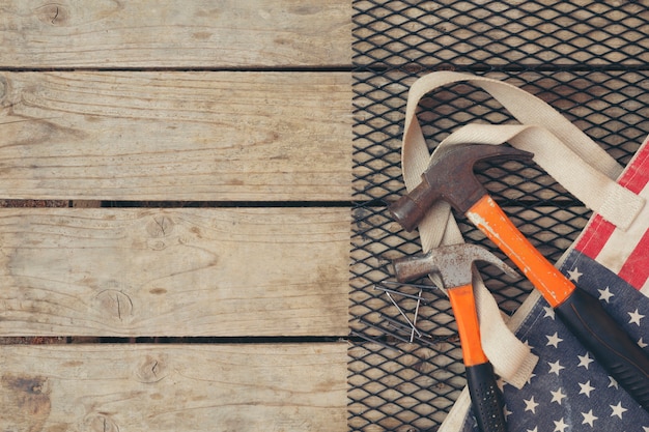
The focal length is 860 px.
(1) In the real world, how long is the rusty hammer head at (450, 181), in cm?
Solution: 12.8
